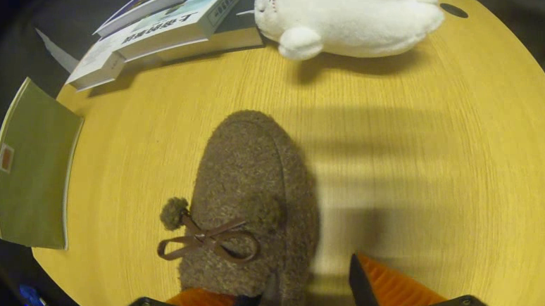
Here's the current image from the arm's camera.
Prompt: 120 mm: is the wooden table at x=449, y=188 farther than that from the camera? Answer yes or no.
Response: Yes.

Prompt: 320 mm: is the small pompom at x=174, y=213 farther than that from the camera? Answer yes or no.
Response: No.

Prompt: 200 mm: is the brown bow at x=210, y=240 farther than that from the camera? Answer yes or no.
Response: No.

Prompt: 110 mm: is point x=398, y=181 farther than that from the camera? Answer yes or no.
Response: Yes.

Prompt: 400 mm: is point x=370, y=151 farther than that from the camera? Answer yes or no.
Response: No.

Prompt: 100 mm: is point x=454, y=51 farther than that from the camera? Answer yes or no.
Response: Yes.

